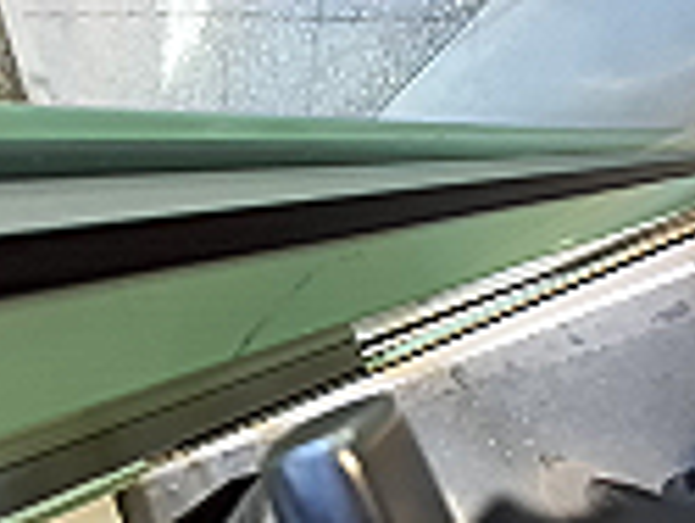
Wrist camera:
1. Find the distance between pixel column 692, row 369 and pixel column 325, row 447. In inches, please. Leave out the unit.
38.6
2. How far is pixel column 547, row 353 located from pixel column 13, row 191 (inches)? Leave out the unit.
42.9
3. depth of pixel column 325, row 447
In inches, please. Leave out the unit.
4.3
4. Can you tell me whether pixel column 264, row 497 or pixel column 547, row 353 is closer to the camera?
pixel column 264, row 497
